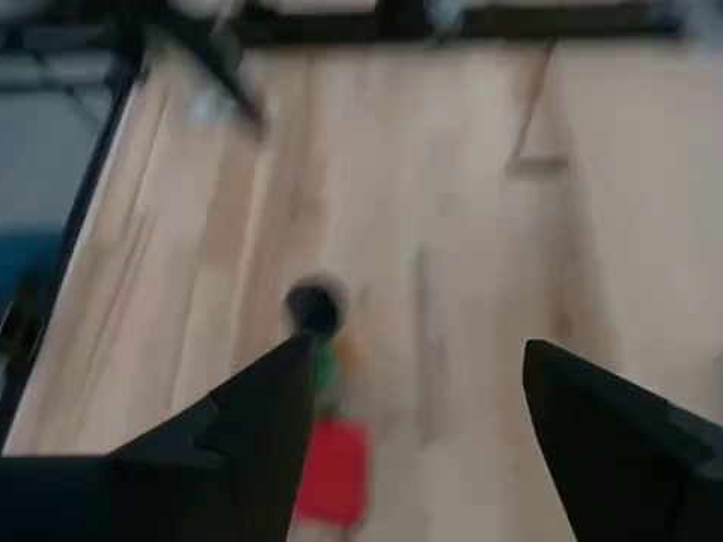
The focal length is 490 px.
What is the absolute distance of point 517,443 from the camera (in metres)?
0.406

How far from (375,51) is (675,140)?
0.396 metres

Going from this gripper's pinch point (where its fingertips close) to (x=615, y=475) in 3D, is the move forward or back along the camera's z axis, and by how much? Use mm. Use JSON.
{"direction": "back", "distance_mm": 37}

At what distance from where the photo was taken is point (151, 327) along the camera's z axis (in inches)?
18.94

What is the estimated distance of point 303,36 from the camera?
2.197ft

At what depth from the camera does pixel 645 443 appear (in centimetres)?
6.4

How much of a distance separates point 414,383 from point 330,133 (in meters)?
0.326

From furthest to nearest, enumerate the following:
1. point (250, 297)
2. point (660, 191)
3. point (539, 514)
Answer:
point (660, 191)
point (250, 297)
point (539, 514)

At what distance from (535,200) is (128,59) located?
1.888 ft

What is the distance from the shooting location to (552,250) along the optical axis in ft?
1.633

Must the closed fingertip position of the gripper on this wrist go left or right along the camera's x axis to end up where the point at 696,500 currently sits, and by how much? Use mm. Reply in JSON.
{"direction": "right", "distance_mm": 26}

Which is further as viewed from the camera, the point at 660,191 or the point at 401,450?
the point at 660,191

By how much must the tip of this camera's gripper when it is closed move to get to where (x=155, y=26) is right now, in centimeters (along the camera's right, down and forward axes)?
(-9.2, -11.2, 7.7)

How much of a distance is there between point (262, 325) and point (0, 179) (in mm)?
1649

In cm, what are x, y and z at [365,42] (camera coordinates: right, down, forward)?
(0.6, -31.6, 67.6)

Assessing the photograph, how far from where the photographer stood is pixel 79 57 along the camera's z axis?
2.306 ft

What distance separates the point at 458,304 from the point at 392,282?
6.9cm

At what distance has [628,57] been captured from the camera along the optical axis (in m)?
0.636

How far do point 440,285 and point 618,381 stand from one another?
0.405 m

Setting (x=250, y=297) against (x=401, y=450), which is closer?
(x=401, y=450)

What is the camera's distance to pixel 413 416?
0.423 metres

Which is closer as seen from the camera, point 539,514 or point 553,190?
point 539,514

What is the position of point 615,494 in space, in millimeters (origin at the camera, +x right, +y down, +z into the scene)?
(38, 34, 71)

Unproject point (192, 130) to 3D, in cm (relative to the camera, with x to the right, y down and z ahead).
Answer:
(-21.1, -17.5, 61.5)

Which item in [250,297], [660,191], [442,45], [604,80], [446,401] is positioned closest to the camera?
[446,401]

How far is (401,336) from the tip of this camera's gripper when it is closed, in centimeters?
35.5

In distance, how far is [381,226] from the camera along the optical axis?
0.526m
